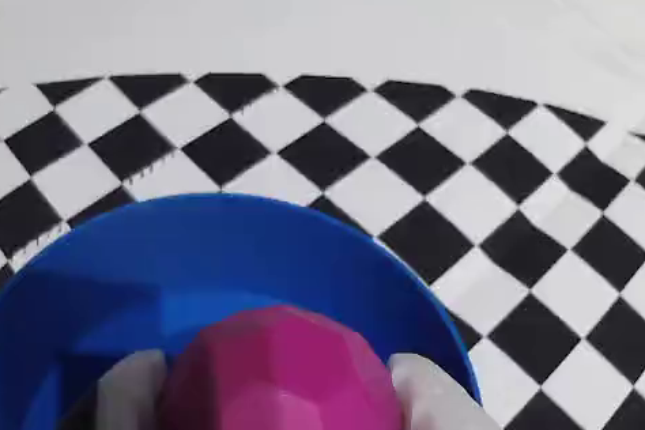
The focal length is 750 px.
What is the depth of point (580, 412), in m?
0.18
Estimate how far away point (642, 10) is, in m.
0.28
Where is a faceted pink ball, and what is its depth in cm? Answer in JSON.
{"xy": [279, 412], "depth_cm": 9.6}
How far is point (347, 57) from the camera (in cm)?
24.0
